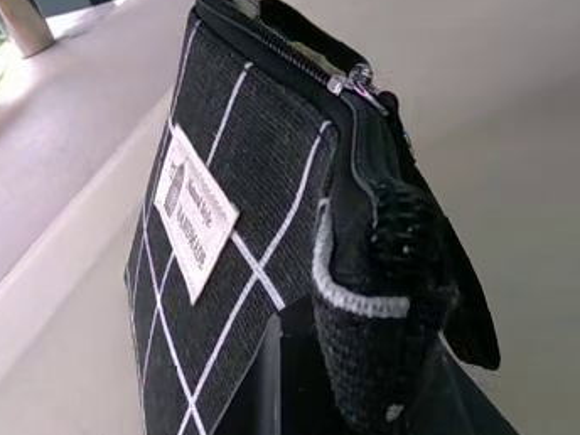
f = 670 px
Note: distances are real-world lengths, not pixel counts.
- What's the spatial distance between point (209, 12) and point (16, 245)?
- About 179mm.
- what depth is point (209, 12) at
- Estimated at 178mm.
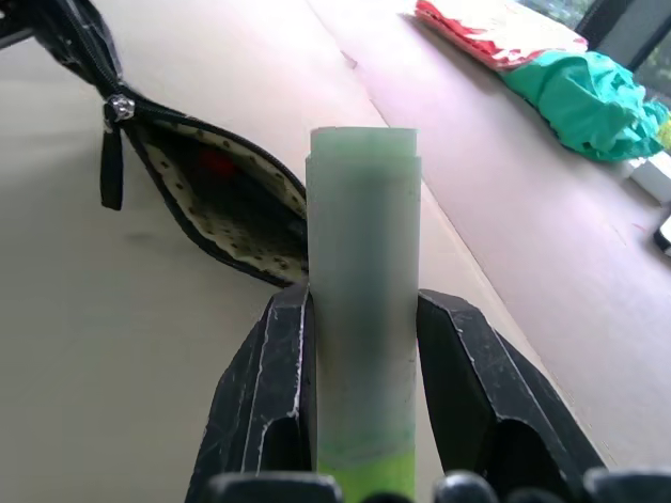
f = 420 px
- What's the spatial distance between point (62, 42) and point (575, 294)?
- About 354mm.
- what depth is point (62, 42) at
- Estimated at 200mm.
